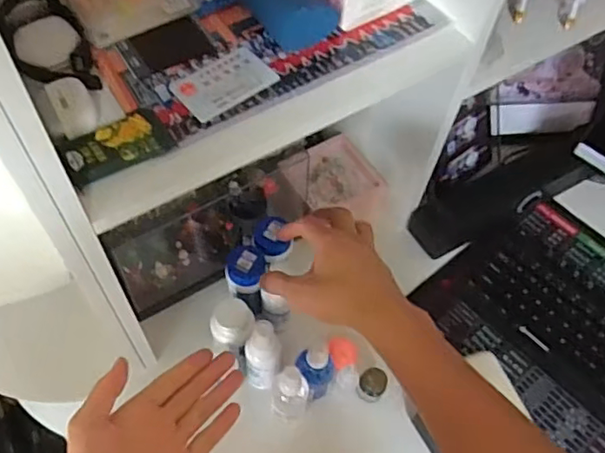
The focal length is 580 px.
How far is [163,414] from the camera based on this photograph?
472 millimetres

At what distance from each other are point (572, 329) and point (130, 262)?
0.537 meters

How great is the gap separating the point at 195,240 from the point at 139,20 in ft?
0.986

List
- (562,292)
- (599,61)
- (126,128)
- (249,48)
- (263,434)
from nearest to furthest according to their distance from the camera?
(126,128) < (249,48) < (263,434) < (562,292) < (599,61)

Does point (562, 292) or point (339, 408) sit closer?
point (339, 408)

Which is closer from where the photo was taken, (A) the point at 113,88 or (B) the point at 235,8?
(A) the point at 113,88

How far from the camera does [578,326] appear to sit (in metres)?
0.741

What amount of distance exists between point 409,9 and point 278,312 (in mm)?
355

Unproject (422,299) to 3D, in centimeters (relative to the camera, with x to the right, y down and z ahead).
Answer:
(15.3, 9.6, 79.0)

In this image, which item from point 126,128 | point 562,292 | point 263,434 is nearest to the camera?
point 126,128

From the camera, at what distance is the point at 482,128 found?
849mm

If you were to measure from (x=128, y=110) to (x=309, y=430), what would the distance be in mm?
423

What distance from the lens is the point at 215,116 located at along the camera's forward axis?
48.8 cm

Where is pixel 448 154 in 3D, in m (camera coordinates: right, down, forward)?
(0.195, -0.100, 0.825)

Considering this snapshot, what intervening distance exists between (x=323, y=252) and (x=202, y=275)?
28.7 centimetres

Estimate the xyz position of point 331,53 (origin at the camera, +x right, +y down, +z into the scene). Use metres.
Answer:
(0.024, -0.160, 0.538)

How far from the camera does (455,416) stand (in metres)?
0.416

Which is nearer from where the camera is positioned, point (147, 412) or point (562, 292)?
point (147, 412)

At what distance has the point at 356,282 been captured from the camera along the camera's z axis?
18.98 inches

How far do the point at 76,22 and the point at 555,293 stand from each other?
635 millimetres

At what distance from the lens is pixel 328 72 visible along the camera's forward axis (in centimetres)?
52.3

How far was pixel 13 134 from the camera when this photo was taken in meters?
0.320

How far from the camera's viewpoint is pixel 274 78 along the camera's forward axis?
0.514 meters
